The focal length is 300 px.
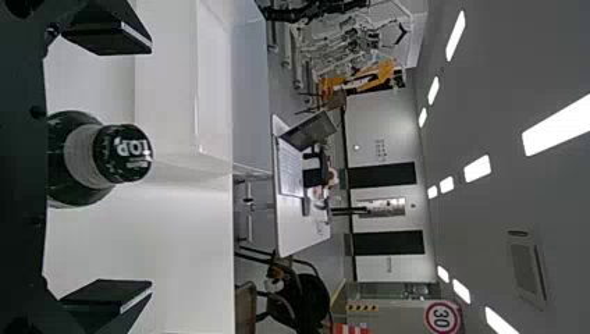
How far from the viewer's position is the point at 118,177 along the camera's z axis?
0.427 ft

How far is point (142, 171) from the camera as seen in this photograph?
138 mm

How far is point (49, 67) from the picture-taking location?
0.861 feet

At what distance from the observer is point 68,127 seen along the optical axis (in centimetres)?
12.5

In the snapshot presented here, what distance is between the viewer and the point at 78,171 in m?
0.121

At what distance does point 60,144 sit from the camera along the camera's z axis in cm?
11.9
